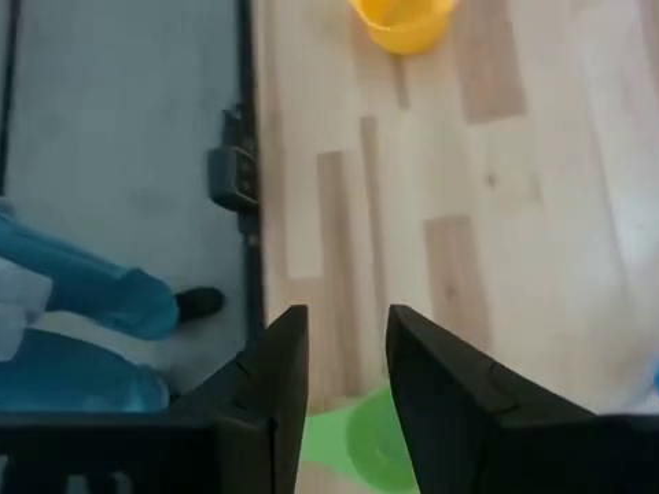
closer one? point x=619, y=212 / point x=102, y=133 Point x=619, y=212
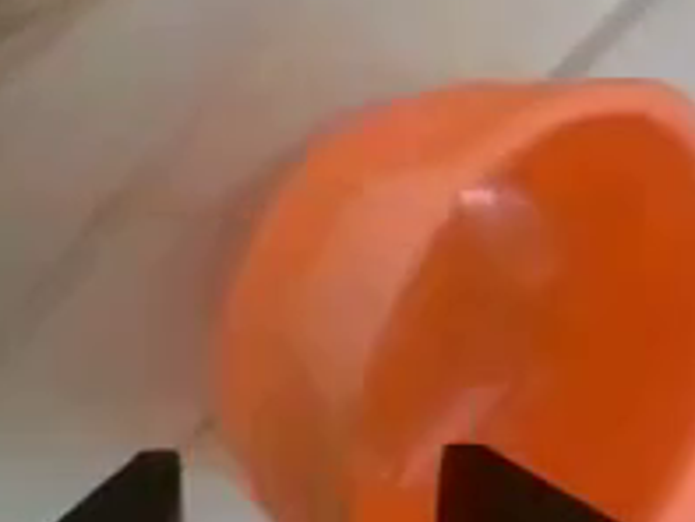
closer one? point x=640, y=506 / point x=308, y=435 Point x=308, y=435
